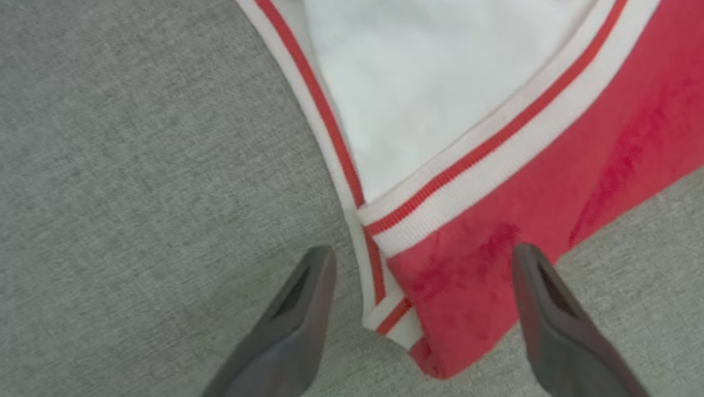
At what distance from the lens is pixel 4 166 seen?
0.458 feet

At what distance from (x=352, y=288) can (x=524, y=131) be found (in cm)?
7.2

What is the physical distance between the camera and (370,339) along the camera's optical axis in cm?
14.4

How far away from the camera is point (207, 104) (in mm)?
136

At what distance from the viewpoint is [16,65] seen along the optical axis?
0.449ft

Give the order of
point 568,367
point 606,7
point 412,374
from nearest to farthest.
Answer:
point 568,367 → point 606,7 → point 412,374

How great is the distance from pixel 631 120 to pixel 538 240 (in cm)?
4.9

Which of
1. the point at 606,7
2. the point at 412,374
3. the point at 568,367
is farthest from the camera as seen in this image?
the point at 412,374

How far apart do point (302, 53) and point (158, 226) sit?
67 millimetres

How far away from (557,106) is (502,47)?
0.024m

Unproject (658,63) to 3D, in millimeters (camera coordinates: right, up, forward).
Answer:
(96, 43, 130)

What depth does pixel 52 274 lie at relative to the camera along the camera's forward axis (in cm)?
14.2

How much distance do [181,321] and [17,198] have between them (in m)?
0.059

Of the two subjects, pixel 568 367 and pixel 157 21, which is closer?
pixel 568 367

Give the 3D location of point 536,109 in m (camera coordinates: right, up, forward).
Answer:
(0.055, 0.027, 0.128)

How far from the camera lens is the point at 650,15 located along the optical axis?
0.125 m

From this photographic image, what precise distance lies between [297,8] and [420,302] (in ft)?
0.309

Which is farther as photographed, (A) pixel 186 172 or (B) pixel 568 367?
(A) pixel 186 172

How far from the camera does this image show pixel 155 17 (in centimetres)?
13.5

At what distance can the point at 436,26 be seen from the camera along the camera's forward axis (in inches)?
4.99

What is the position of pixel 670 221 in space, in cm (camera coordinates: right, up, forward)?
(11.0, -0.8, 14.0)

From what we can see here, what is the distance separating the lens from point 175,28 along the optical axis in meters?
0.135
